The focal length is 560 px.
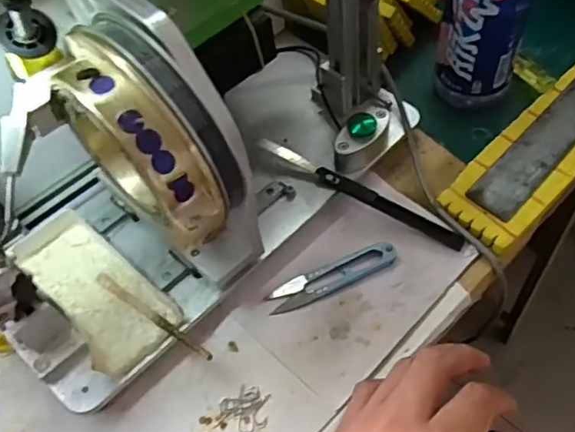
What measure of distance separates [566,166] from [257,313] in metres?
0.279

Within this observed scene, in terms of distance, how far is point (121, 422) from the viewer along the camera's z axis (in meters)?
0.382

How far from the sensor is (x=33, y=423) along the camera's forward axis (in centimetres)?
38.7

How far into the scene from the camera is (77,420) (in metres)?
0.385

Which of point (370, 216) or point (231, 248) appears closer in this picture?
point (231, 248)

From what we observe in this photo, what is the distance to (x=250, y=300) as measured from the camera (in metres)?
0.415

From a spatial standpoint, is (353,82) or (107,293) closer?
(107,293)

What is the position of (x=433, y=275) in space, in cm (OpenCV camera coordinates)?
(11.0, 4.4, 41.1)

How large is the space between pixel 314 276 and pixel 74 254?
173 millimetres

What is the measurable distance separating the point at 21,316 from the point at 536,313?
3.300 ft

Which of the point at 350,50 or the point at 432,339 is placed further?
the point at 350,50

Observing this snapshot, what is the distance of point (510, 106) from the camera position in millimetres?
498

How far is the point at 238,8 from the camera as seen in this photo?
15.85 inches

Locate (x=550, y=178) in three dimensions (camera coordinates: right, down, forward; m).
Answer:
(0.216, -0.031, 0.442)

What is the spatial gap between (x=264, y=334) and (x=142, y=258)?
0.105 m

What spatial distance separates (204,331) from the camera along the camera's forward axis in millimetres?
404

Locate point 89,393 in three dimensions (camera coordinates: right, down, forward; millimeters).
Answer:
(-125, 113, 374)

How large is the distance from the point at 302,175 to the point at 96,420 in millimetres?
225

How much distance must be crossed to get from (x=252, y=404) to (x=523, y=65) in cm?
38.9

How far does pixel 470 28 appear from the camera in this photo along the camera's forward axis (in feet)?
1.441

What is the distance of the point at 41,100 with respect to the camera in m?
0.306
